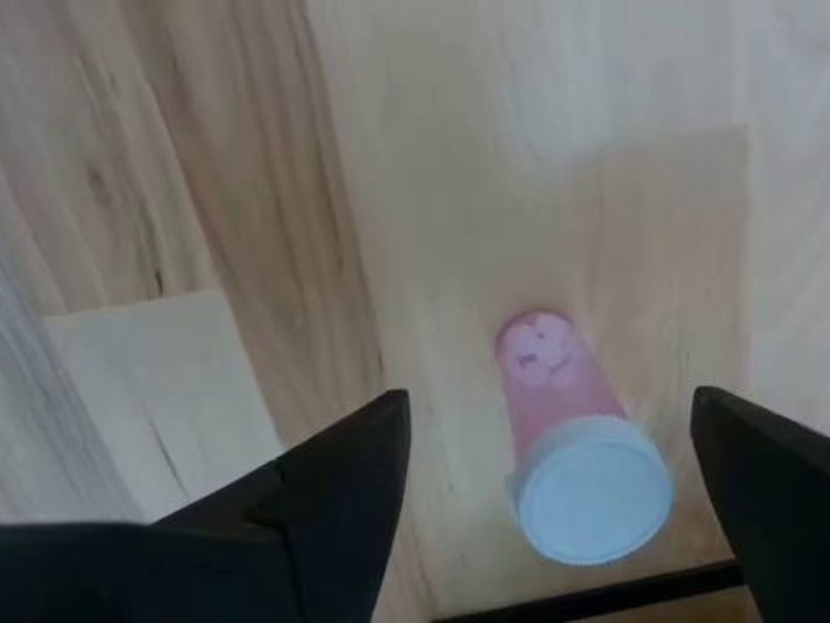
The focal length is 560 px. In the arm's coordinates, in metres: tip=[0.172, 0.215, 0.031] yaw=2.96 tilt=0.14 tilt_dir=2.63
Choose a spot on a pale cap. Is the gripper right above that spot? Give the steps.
Pale cap: pixel (593, 502)
Where the gripper would land: (551, 414)
Gap right in the picture ≈ 0.002 m
Gap up in the picture ≈ -0.001 m
Picture right, in the arm's axes = (cos(yaw), sin(yaw)) = (cos(2.96), sin(2.96)) = (-0.984, 0.181)
Picture up, in the arm's axes = (-sin(yaw), cos(yaw)) = (-0.181, -0.984)
Move = gap right × picture right + gap up × picture up = 0.002 × (-0.984, 0.181) + (-0.001) × (-0.181, -0.984) = (-0.002, 0.001) m
New position = tip + move = (0.172, 0.215) + (-0.002, 0.001) = (0.170, 0.216) m
Distance to move = √((-0.002)² + 0.001²) = 0.002 m
Lined up (within 0.02 m)? 0.002 < 0.02, so yes
